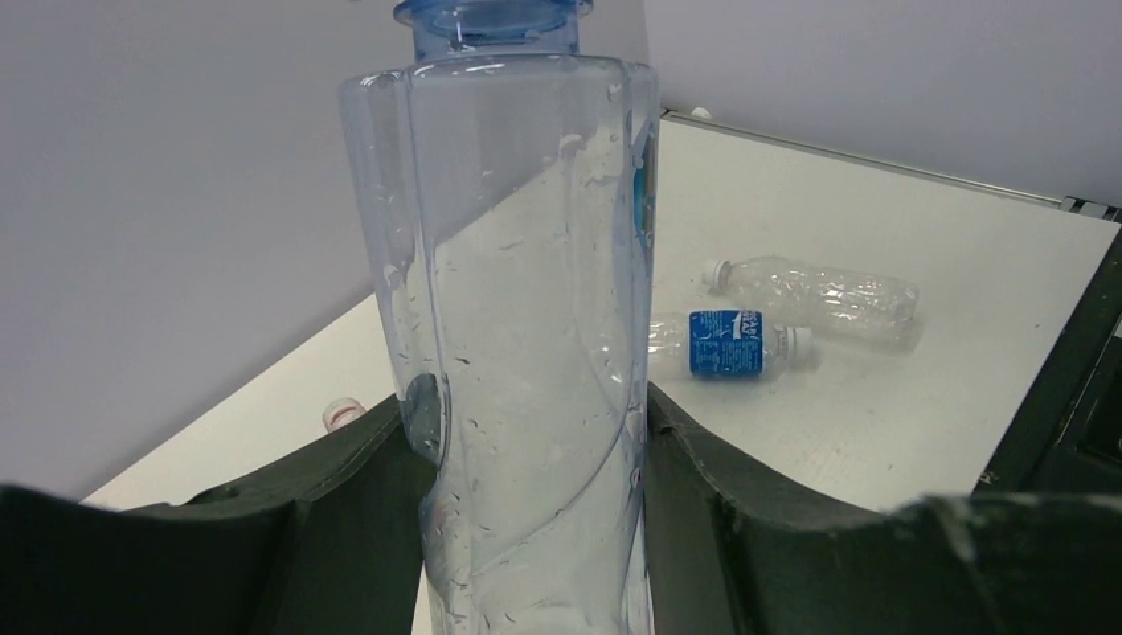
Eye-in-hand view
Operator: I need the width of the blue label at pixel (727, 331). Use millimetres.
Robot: 69 millimetres.
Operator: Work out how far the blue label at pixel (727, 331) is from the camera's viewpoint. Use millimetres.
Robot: 558 millimetres.
